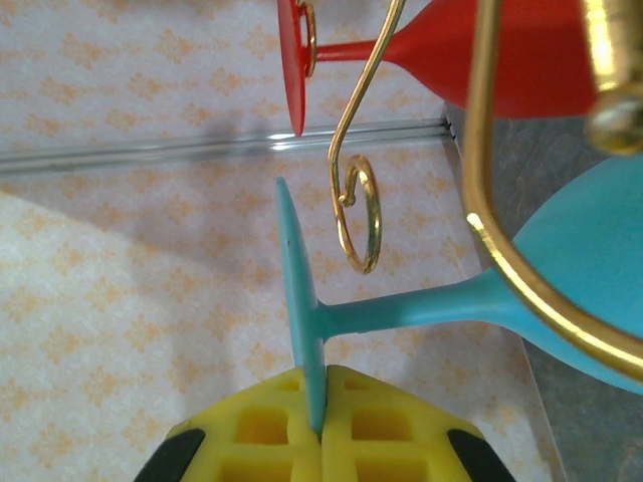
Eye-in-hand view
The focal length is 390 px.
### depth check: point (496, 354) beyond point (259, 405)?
yes

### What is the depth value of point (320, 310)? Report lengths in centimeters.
9.8 cm

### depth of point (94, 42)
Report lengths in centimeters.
52.3 cm

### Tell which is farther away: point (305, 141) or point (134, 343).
point (305, 141)

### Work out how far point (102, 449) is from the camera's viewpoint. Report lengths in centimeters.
56.6 cm

